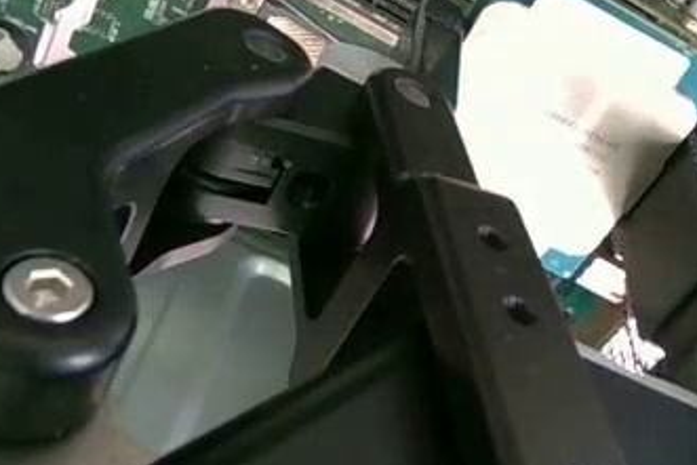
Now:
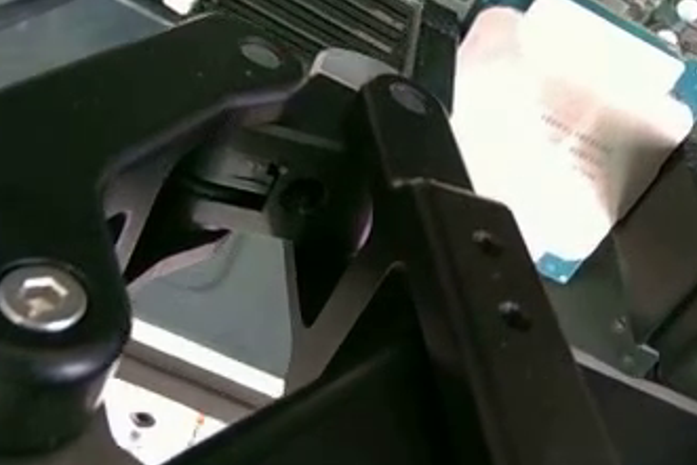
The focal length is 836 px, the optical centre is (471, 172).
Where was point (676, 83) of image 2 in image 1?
moved
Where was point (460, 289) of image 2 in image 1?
on the gripper
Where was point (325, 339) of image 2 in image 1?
on the gripper
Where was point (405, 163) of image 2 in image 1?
on the gripper
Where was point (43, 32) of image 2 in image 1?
out of view
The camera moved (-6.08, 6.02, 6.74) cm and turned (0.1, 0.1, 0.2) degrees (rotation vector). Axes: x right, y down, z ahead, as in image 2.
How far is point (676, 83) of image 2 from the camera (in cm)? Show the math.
Same point in image 1: it moved, so can't triangulate
Estimated depth ~ 14.4 cm
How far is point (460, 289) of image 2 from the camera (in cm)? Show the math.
Same point in image 1: it moves with the camera, so can't triangulate
Estimated depth ~ 8.0 cm
